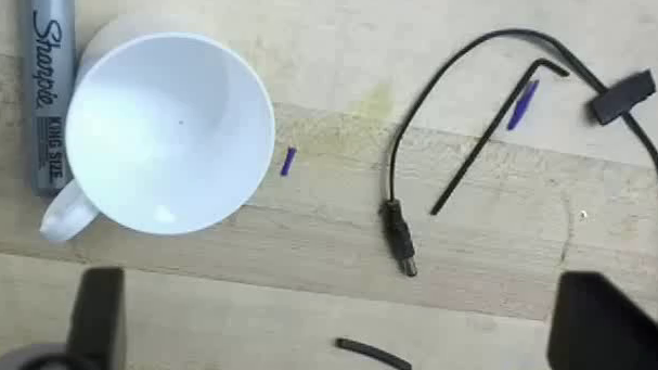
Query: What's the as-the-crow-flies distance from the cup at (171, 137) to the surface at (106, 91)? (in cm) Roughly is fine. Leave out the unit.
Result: 7
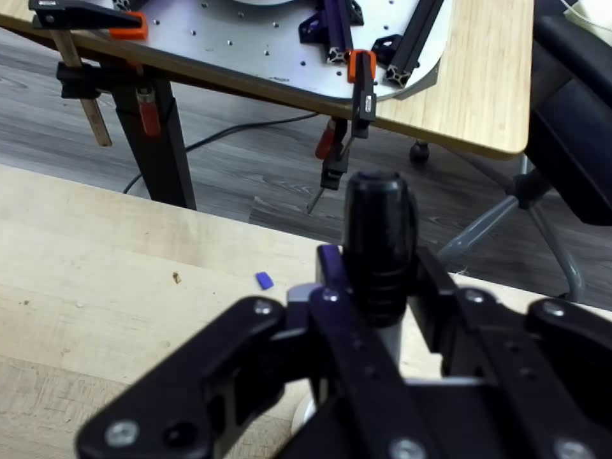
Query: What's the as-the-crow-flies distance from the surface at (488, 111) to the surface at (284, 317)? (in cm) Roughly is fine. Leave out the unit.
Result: 48
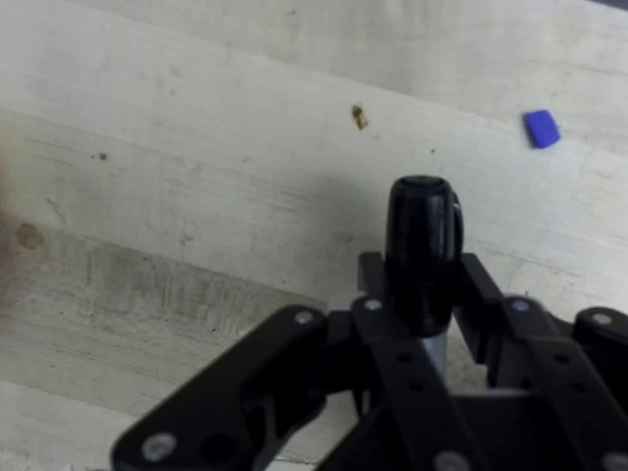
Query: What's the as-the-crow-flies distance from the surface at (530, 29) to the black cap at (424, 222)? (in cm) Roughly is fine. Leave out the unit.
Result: 8
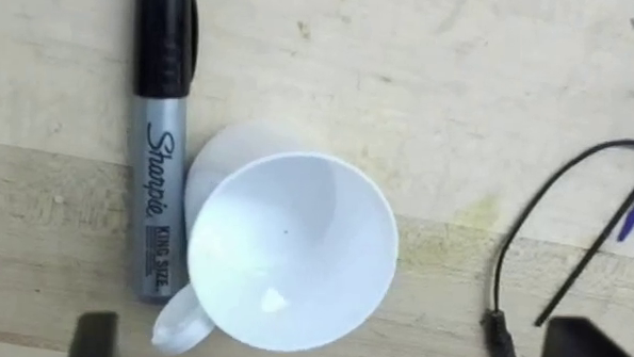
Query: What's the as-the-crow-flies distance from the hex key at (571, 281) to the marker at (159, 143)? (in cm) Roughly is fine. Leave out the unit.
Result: 21
